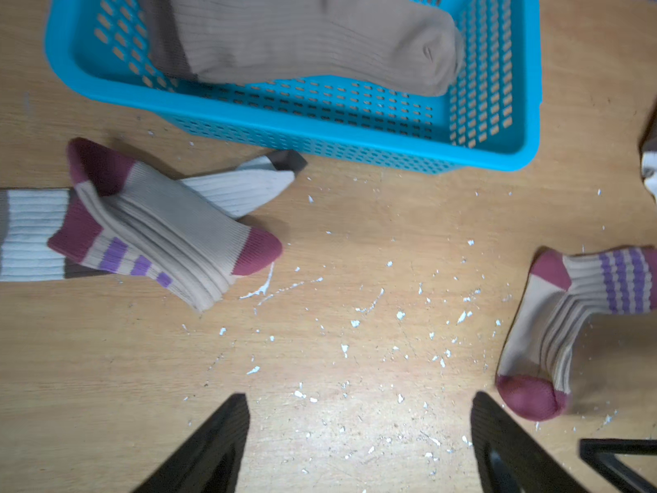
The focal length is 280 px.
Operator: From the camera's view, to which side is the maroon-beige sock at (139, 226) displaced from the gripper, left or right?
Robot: Left
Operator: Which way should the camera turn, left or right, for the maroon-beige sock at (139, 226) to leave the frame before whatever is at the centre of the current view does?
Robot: Right
